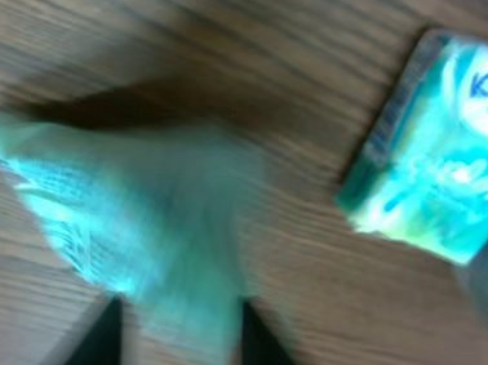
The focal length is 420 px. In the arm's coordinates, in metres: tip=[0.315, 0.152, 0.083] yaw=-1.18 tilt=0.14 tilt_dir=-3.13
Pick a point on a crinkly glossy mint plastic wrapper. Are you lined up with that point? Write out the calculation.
Crinkly glossy mint plastic wrapper: pixel (487, 112)
Going straight down, the gripper lands at: (204, 132)
Offset right in the picture ~ 0.089 m
Offset up in the picture ~ 0.025 m
Picture right, in the arm's axes = (cos(yaw), sin(yaw)) = (cos(-1.18), sin(-1.18)) = (0.381, -0.925)
Picture up, in the arm's axes = (-sin(yaw), cos(yaw)) = (0.925, 0.381)
Move = offset right * picture right + offset up * picture up = 0.089 * (0.381, -0.925) + 0.025 * (0.925, 0.381) = (0.057, -0.073) m
Target = tip + move = (0.315, 0.152) + (0.057, -0.073) = (0.372, 0.079) m
Length of the move = sqrt(0.057**2 + (-0.073)**2) = 0.093 m
Lined up (within 0.02 m)? 0.093 >= 0.02, so no
